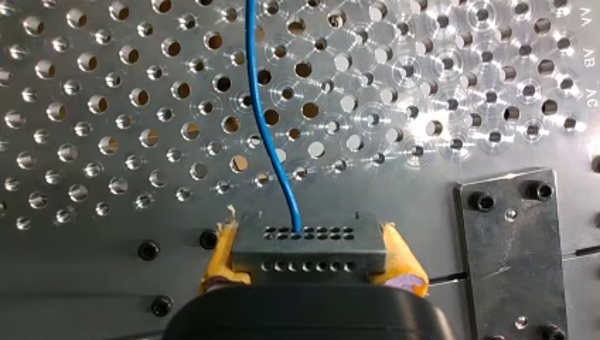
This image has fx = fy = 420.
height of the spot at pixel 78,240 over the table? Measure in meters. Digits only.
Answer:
0.000
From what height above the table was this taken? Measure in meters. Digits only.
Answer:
0.213
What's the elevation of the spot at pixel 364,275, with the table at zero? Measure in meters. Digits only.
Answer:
0.109
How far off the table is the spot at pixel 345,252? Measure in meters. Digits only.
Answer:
0.109
